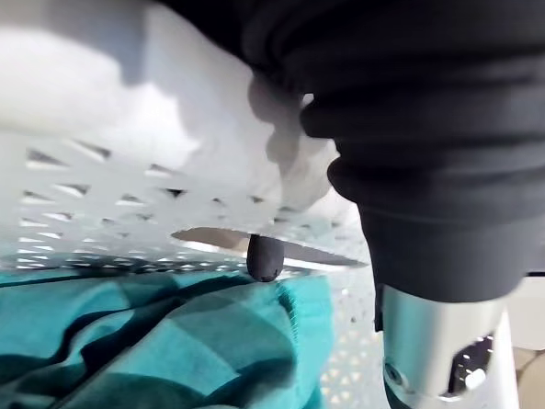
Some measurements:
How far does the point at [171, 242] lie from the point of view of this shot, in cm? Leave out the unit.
12

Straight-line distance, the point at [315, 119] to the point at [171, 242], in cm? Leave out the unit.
9

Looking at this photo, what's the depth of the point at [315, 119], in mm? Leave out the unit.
64

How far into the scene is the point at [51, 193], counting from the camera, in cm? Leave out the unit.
8

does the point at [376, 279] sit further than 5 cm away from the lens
Yep.

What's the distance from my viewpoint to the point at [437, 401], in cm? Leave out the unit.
9

